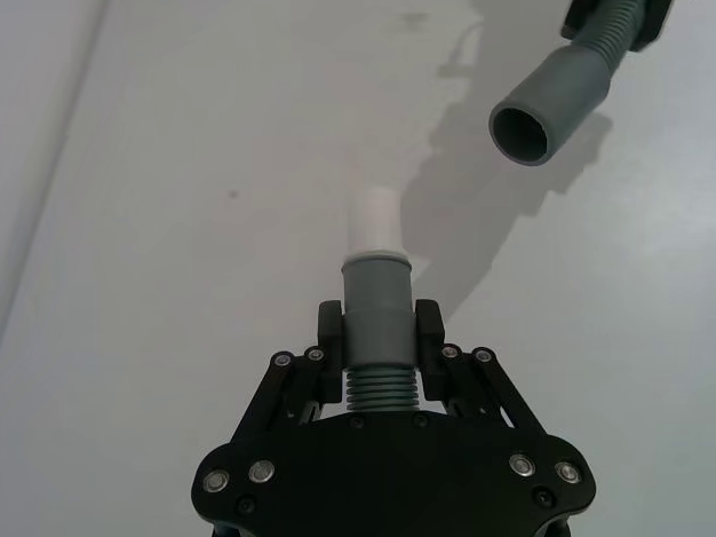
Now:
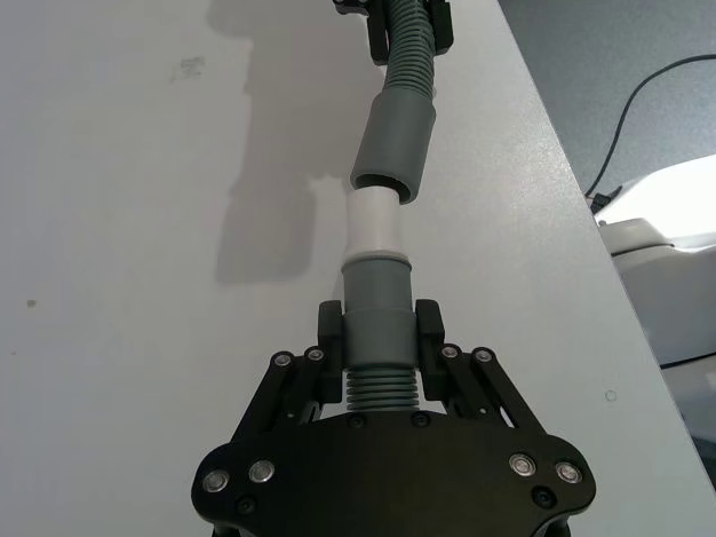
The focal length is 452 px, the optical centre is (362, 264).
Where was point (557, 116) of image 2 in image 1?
out of view
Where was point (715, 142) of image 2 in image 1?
out of view
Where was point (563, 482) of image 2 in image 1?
on the gripper
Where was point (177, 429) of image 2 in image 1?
hidden
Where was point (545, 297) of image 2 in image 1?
out of view
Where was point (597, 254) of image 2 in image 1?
out of view
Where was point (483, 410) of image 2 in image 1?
on the gripper
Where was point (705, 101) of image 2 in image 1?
out of view
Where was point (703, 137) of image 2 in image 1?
out of view
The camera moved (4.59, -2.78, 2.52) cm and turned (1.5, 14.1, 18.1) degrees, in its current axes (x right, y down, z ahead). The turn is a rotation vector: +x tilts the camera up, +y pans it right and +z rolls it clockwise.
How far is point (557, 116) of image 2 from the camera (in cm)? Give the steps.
Same point in image 1: out of view, so can't triangulate
Depth ~ 107.6 cm
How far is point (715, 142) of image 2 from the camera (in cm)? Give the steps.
Same point in image 1: out of view, so can't triangulate
Depth ~ 102.6 cm
